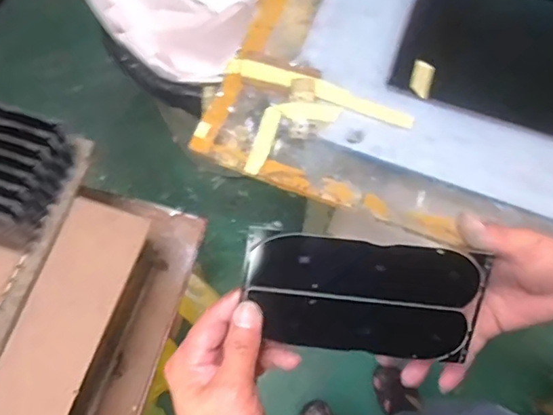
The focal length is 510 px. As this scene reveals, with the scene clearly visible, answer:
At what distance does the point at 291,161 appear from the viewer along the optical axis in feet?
2.041

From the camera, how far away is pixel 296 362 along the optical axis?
368mm

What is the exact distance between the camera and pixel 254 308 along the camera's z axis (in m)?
0.350

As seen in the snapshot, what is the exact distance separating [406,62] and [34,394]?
2.072 ft

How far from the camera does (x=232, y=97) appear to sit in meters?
0.646

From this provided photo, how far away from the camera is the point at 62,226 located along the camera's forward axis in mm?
698

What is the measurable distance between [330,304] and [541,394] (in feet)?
4.264

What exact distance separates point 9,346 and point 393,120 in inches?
22.01

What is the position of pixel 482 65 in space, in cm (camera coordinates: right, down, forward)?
(30.1, -20.8, 75.0)

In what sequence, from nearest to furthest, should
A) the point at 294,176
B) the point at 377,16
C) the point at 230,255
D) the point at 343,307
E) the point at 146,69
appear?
the point at 343,307 < the point at 294,176 < the point at 377,16 < the point at 146,69 < the point at 230,255

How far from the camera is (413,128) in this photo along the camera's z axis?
639 mm

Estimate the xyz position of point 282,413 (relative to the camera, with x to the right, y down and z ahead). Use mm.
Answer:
(17, 553, 1380)

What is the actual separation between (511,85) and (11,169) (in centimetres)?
69.1

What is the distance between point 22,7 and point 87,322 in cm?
141.6

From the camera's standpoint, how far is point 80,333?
66.9 centimetres

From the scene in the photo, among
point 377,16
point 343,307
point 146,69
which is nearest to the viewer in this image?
point 343,307

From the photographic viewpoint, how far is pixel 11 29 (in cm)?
169.2

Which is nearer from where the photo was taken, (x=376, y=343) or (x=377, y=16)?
(x=376, y=343)

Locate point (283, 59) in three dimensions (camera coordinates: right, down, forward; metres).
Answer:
(0.009, -0.194, 0.674)

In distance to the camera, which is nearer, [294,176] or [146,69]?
[294,176]

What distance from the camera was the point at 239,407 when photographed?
0.323 metres

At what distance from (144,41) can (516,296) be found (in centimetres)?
92.9

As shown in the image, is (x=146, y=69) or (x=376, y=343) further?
(x=146, y=69)
